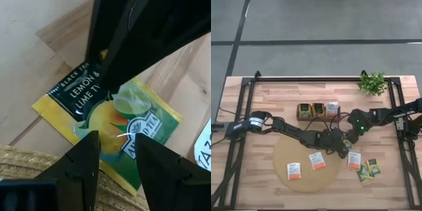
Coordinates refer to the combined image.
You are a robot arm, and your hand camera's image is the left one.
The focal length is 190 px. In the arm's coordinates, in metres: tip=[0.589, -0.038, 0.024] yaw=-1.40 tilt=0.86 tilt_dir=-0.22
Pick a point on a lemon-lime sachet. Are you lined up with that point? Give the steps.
Lemon-lime sachet: pixel (110, 119)
Going straight down, the gripper lands at: (118, 140)
Gap right in the image ≈ -0.008 m
Gap up in the image ≈ 0.007 m
Image right, in the arm's axes = (cos(yaw), sin(yaw)) = (cos(-1.40), sin(-1.40)) = (0.170, -0.985)
Image up, in the arm's axes = (-sin(yaw), cos(yaw)) = (0.985, 0.170)
Move = gap right * image right + gap up * image up = -0.008 * (0.170, -0.985) + 0.007 * (0.985, 0.170) = (0.006, 0.009) m
New position = tip + move = (0.589, -0.038) + (0.006, 0.009) = (0.595, -0.029) m
Length of the move = sqrt(0.006^2 + 0.009^2) = 0.011 m
Lined up (within 0.02 m)? 0.011 < 0.02, so yes
